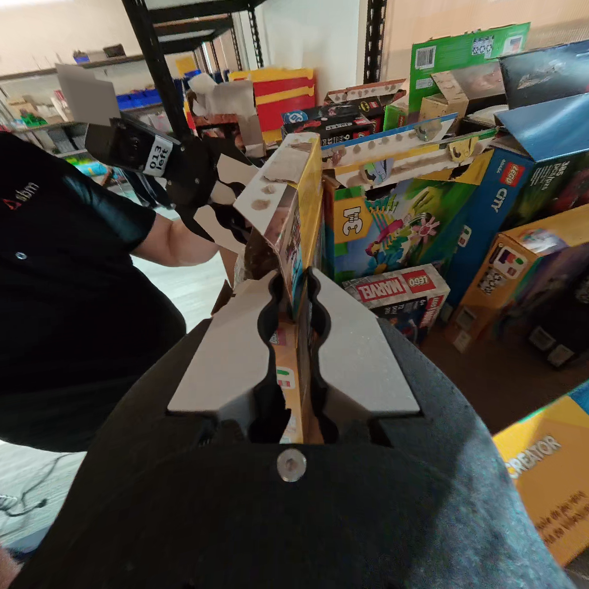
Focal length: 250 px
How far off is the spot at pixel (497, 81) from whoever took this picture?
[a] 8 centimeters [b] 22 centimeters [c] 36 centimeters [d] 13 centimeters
c
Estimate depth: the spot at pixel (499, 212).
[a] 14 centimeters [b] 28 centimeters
b
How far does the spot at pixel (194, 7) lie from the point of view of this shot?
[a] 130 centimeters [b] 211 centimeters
a
